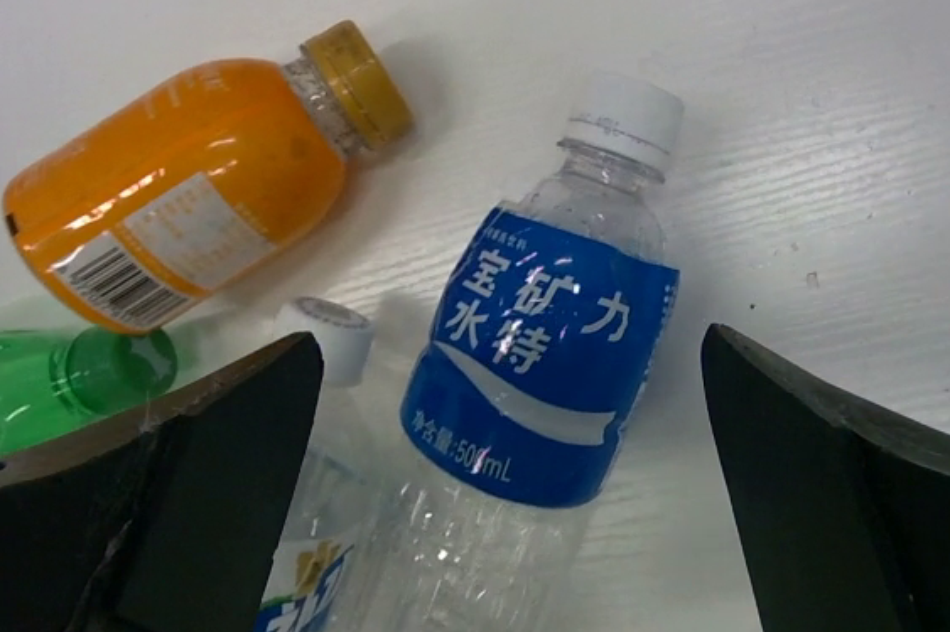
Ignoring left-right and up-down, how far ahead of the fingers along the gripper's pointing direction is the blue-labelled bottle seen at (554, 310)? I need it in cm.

1.5 cm.

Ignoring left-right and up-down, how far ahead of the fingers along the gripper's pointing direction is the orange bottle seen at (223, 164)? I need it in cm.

6.5 cm.

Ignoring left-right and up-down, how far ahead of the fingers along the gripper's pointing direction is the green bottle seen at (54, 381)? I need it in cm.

3.2 cm.

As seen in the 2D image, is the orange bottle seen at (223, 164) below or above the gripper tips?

Above.

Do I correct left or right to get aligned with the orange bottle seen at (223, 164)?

Left.

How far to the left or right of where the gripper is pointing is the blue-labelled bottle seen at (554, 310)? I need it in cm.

1.0 cm to the right.

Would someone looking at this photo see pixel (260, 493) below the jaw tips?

Yes.

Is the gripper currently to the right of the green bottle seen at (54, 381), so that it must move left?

Yes.

